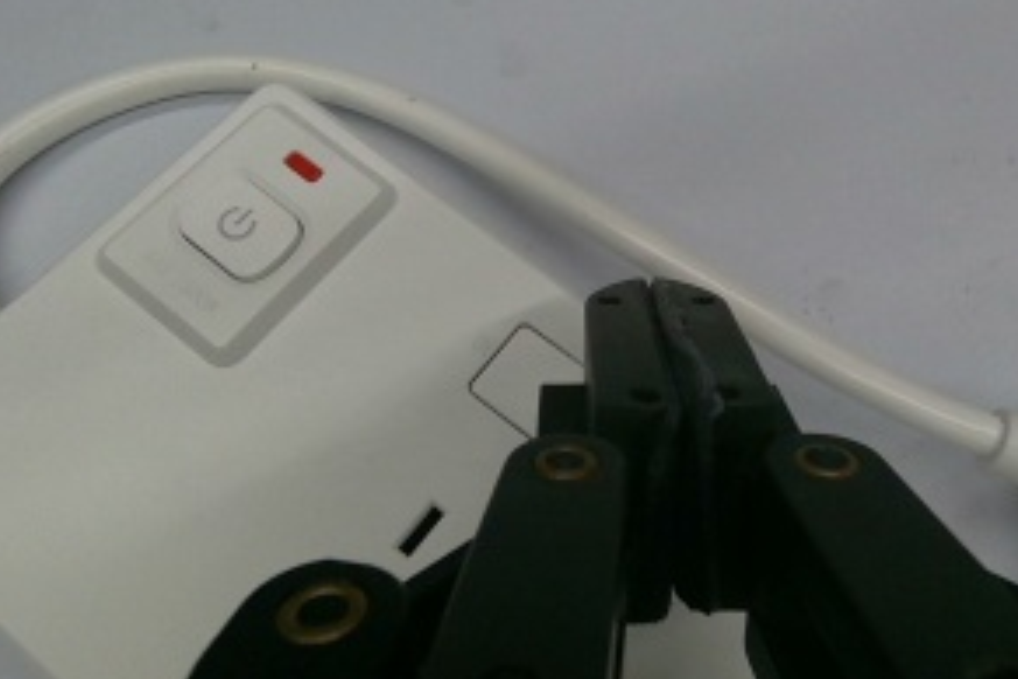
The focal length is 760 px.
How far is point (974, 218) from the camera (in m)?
0.15
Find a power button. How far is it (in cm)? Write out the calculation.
Pixel: (239, 225)
Endpoints: (211, 260), (264, 195)
Size in pixels = √((264 − 211)² + (260 − 195)²) = 84 px
True size ≈ 1.3 cm
Depth = focal length × true size ÷ size in pixels = 760 × 1.3 ÷ 84 = 11.8 cm
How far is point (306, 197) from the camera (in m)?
0.12
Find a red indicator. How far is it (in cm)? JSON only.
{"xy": [295, 159], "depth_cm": 12.1}
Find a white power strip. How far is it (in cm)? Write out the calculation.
Pixel: (250, 386)
Endpoints: (5, 624), (466, 222)
Size in pixels = √((466 − 5)² + (624 − 222)²) = 612 px
True size ≈ 8.3 cm
Depth = focal length × true size ÷ size in pixels = 760 × 8.3 ÷ 612 = 10.3 cm
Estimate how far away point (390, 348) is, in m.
0.11
